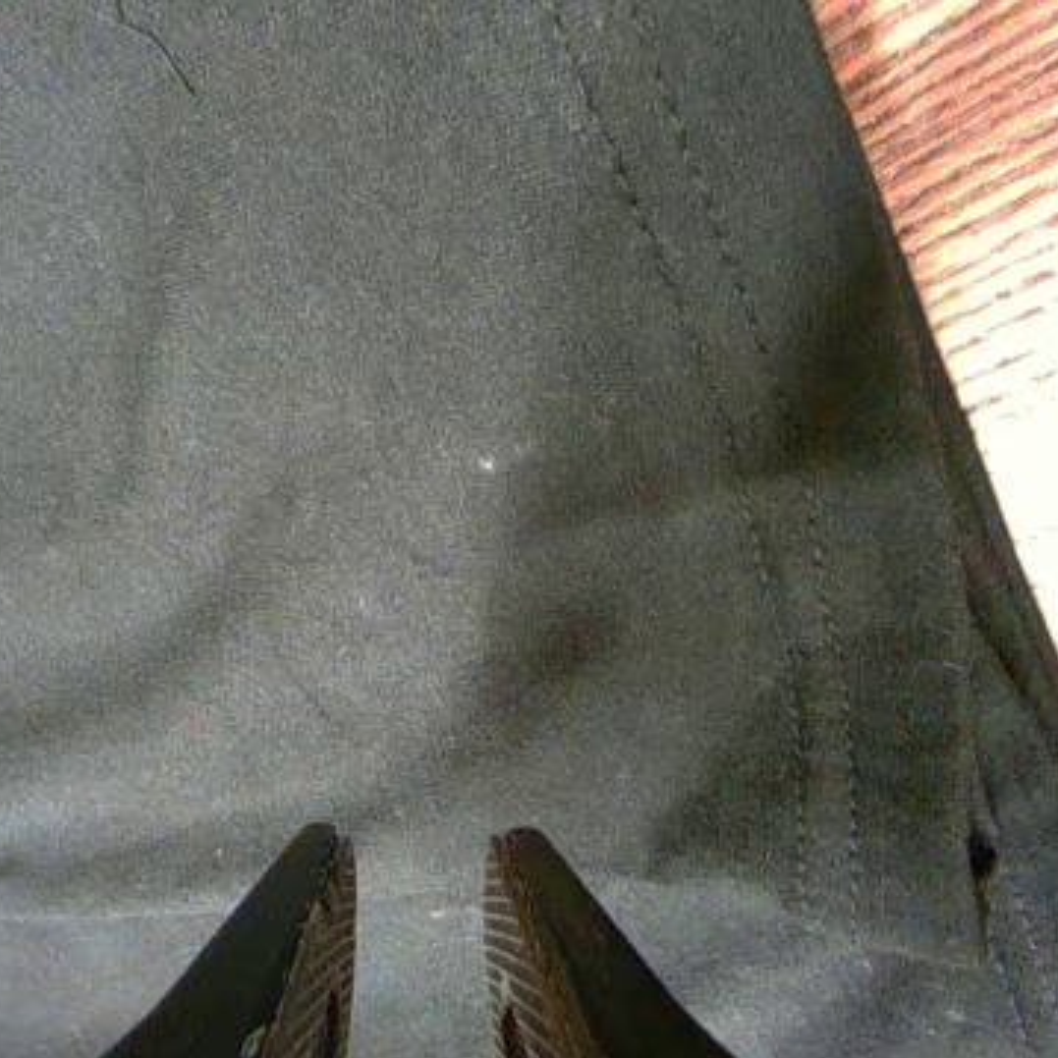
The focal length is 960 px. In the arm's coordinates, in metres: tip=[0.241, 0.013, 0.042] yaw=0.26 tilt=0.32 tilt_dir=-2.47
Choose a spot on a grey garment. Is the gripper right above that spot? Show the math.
Grey garment: at (284, 440)
Where the gripper would land: (521, 593)
Error right in the picture ≈ -0.037 m
Error up in the picture ≈ 0.017 m
Picture right, in the arm's axes = (cos(yaw), sin(yaw)) = (cos(0.26), sin(0.26)) = (0.966, 0.257)
Picture up, in the arm's axes = (-sin(yaw), cos(yaw)) = (-0.257, 0.966)
Move = error right × picture right + error up × picture up = -0.037 × (0.966, 0.257) + 0.017 × (-0.257, 0.966) = (-0.040, 0.007) m
Target = tip + move = (0.241, 0.013) + (-0.040, 0.007) = (0.201, 0.020) m
Distance to move = √((-0.040)² + 0.007²) = 0.041 m
Lined up (within 0.02 m)? 0.041 ≥ 0.02, so no
